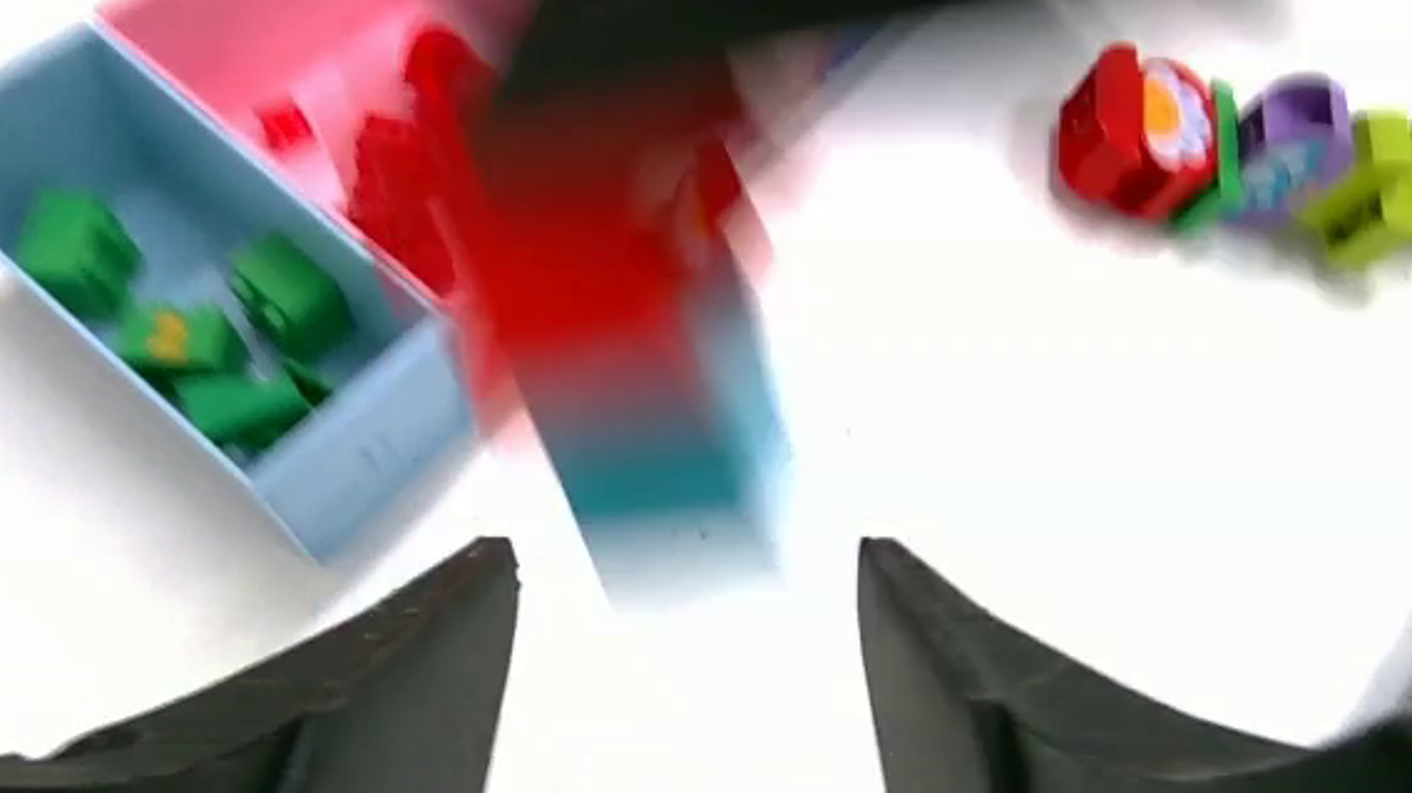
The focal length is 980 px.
Which is the wider of the two in real life, the small red lego @ (1134,140) or the green lego @ (289,294)?
the small red lego
For moving the small red lego @ (1134,140) to the narrower pink bin @ (299,13), state the direction in the image: up or down.
up
Relative to the small red lego @ (1134,140), which way is the green lego @ (289,294) in the photo: right or left?
left
With respect to the picture, does the green lego @ (289,294) head down or up to reach the narrower pink bin @ (299,13)?
up
